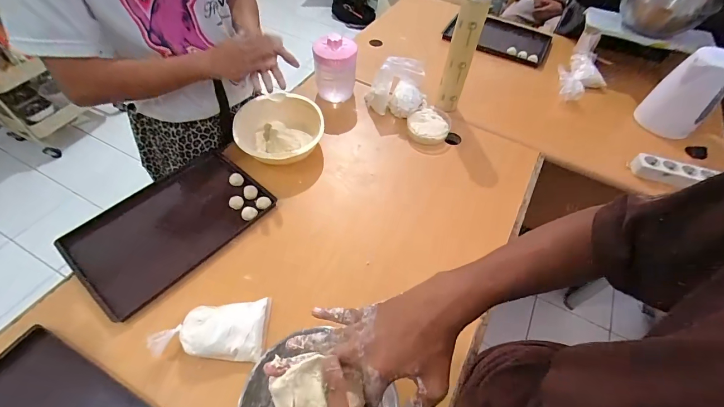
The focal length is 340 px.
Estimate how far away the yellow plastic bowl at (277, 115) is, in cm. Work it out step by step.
Endpoints: (232, 127), (324, 127)
Real size ≈ 23.8 cm
Size in the image = 324 - 232 = 92 px
Distance = focal length × real size / size in the image = 340 × 23.8 / 92 = 88.0 cm
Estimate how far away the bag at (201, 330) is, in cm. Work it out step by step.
Endpoints: (148, 336), (264, 341)
Real size ≈ 20.1 cm
Size in the image = √((264 - 148)² + (341 - 336)²) = 116 px
Distance = focal length × real size / size in the image = 340 × 20.1 / 116 = 58.9 cm
